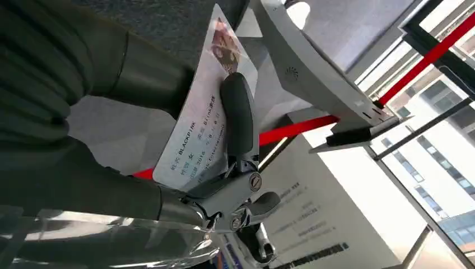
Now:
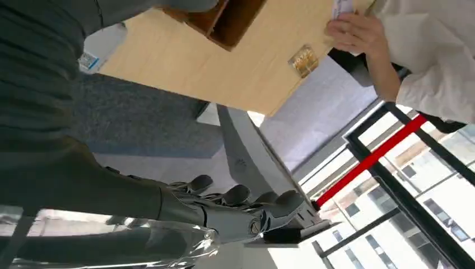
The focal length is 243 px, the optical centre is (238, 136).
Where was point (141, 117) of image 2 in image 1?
[178, 42]
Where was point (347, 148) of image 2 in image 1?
[403, 40]
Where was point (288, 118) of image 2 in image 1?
[334, 14]
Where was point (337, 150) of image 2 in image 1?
[392, 44]
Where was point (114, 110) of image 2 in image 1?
[150, 38]
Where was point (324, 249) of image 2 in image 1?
[378, 152]
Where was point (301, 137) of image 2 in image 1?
[348, 35]
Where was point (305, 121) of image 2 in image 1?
[354, 15]
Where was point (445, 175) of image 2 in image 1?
out of view
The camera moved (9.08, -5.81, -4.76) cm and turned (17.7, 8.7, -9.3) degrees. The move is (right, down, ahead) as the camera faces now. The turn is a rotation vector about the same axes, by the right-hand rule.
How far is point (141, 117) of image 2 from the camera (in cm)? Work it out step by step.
Match in image 1: (178, 42)
Lens distortion: small
Without the rotation = (178, 42) rotated by (-17.7, -8.7, 9.3) degrees = (153, 108)
Disparity in x = 153 - 141 = 12 px
Pixels from centre = 153 - 238 = -85 px
Depth = (focal length * move right - pixels from centre * move ahead) / disparity = (243 * 9.08 - (-85) * (-4.76)) / 12 = (2206.44 - 404.6) / 12 = 1801.84 / 12 = 150.2 cm
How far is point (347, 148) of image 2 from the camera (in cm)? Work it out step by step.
Match in image 1: (403, 40)
Lens distortion: small
Without the rotation = (403, 40) rotated by (-17.7, -8.7, 9.3) degrees = (353, 145)
Disparity in x = 353 - 347 = 6 px, too small to triangulate
Depth by eye ≈ 355.9 cm
